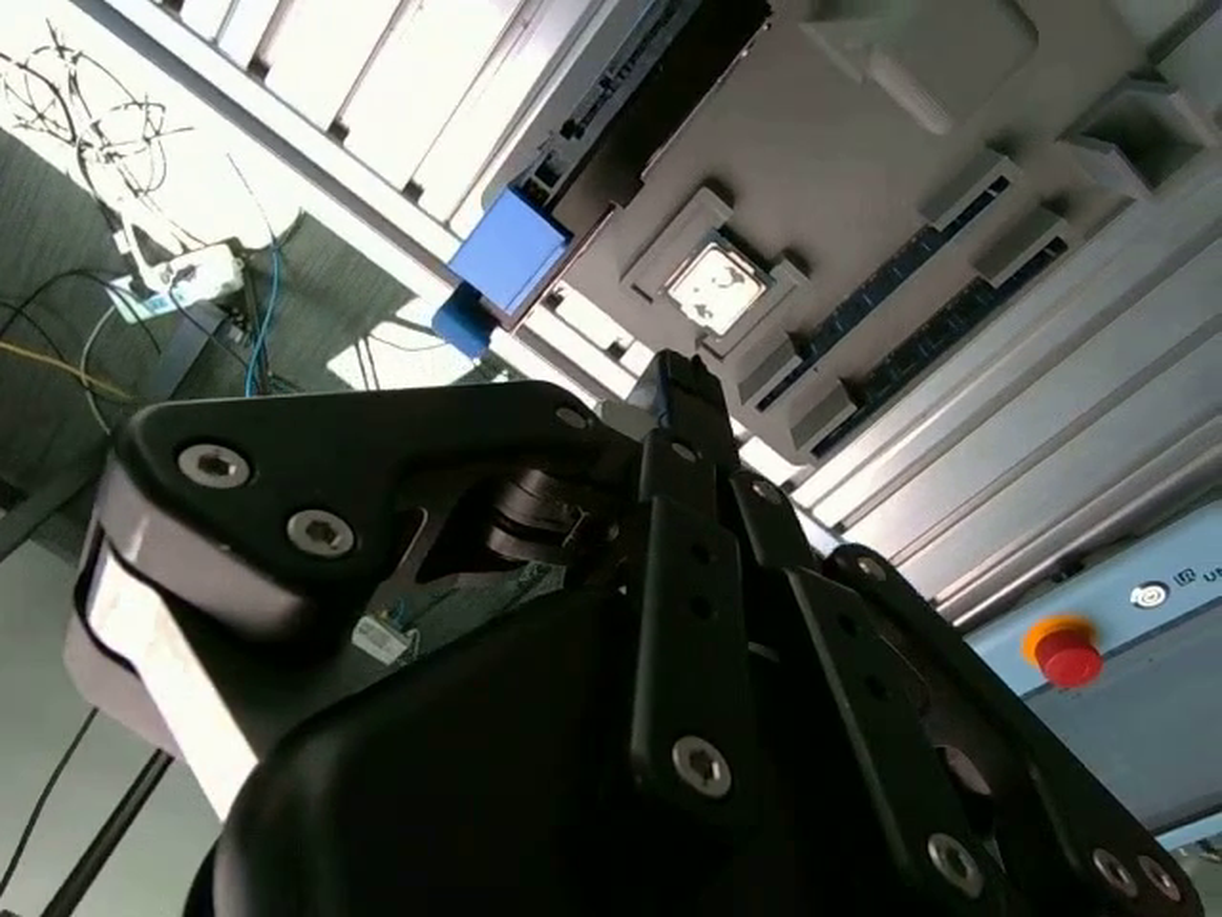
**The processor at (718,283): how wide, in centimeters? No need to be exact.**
3 centimeters

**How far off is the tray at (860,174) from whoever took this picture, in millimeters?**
316 millimeters

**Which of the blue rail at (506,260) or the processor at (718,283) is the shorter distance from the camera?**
the blue rail

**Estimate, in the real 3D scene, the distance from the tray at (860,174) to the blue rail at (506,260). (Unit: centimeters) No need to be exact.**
19 centimeters

